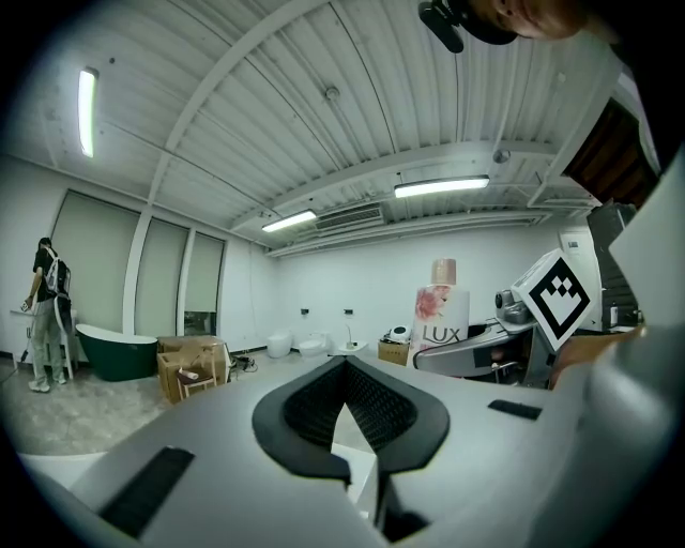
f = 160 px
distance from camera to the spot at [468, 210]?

Approximately 2.50 metres

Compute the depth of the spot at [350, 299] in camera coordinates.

Approximately 3.38 metres

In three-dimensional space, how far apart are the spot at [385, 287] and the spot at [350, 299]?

Approximately 0.78 metres

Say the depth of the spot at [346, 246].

Approximately 3.59 metres

